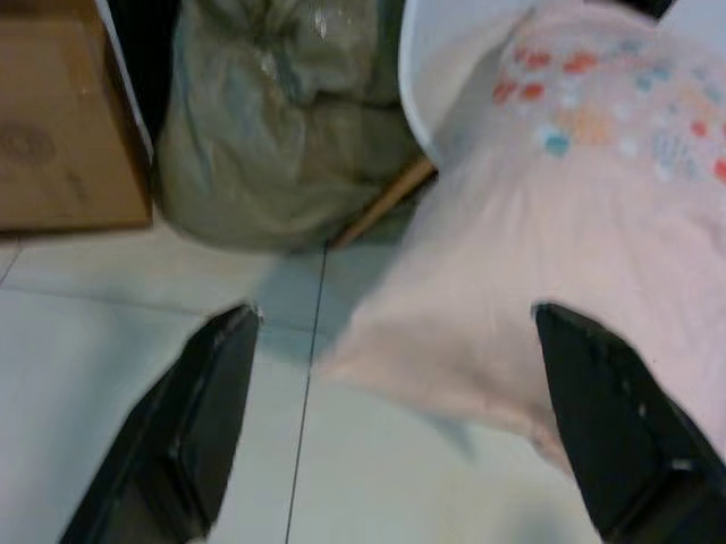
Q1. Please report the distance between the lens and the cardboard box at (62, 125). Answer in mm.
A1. 756 millimetres

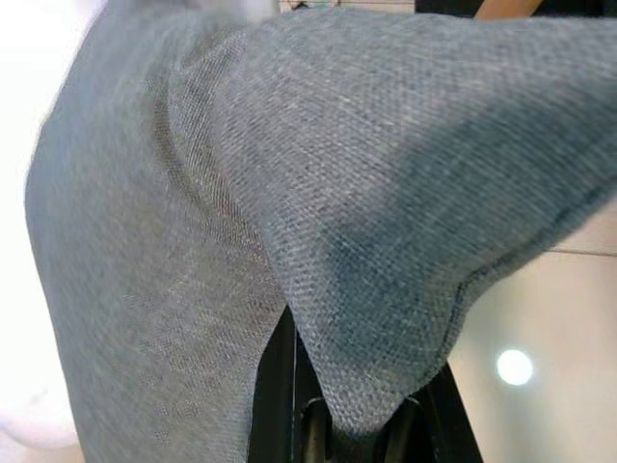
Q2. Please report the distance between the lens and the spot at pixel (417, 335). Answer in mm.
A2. 61 millimetres

